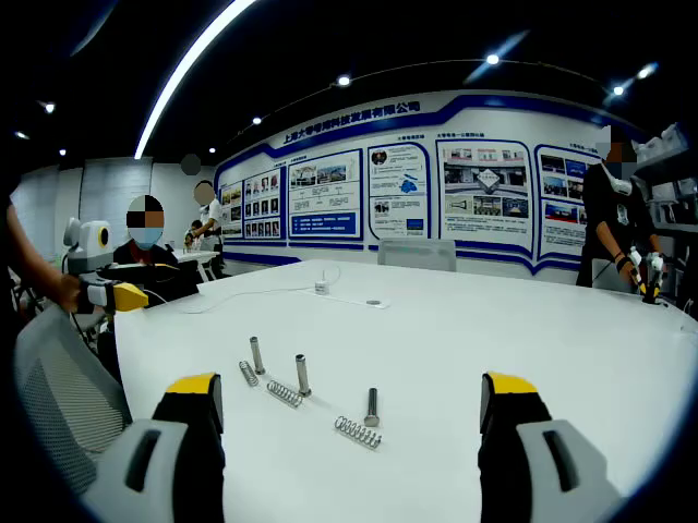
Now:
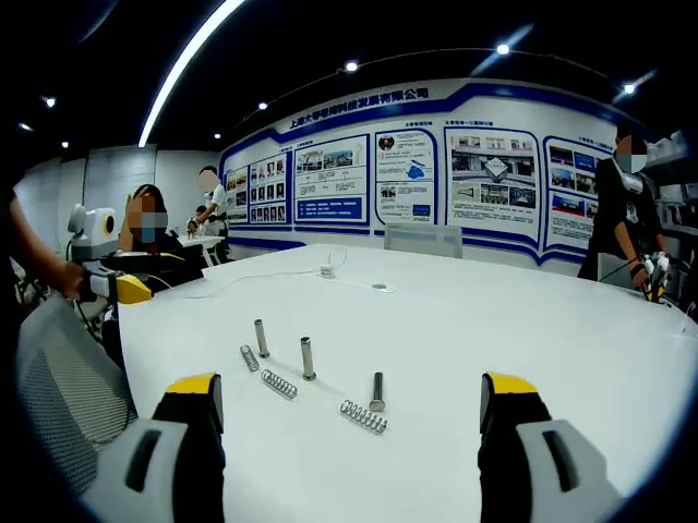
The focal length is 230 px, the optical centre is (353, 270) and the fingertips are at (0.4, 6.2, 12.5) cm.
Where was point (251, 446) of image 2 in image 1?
[249, 459]
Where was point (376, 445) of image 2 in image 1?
[371, 459]
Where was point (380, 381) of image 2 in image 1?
[374, 396]
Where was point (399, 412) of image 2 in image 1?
[394, 427]
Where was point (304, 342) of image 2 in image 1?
[299, 359]
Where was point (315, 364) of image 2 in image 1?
[310, 381]
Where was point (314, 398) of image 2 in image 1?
[310, 413]
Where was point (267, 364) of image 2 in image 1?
[263, 380]
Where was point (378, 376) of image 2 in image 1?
[373, 392]
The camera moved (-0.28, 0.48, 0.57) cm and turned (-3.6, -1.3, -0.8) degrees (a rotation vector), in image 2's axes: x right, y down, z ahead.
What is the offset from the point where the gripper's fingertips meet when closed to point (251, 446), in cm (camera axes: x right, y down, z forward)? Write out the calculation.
Same point in image 1: (249, 459)
Lens distortion: too large to triangulate
Depth by eye ≈ 15.2 cm
Right of the camera ≈ -9.5 cm
Down from the camera ≈ 16.5 cm
Offset = (right, down, depth) - fingertips = (-9.5, 16.5, 15.2) - (0.4, 6.2, 12.5) = (-9.9, 10.3, 2.7) cm
Between the fingers? no
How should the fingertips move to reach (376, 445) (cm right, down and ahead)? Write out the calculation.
Same point in image 1: (371, 459)
Lens distortion: too large to triangulate
Depth by eye ≈ 16.7 cm
Right of the camera ≈ 2.2 cm
Down from the camera ≈ 16.2 cm
Offset = (right, down, depth) - fingertips = (2.2, 16.2, 16.7) - (0.4, 6.2, 12.5) = (1.8, 10.0, 4.2) cm
Between the fingers? no
